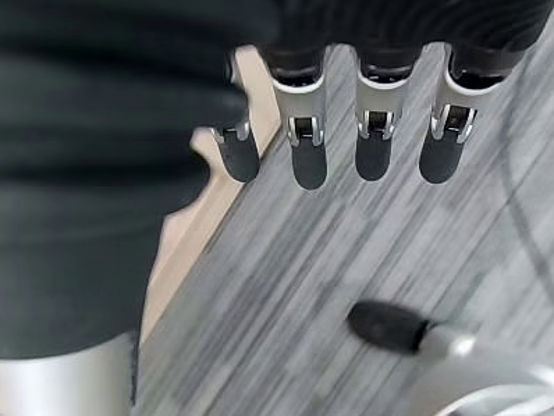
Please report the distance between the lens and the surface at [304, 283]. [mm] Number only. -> 630
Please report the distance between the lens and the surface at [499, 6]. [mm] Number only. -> 81
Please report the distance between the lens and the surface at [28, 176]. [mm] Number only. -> 47
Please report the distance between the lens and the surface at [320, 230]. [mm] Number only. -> 641
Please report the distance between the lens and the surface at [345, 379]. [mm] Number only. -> 584
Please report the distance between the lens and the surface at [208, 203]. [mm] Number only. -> 650
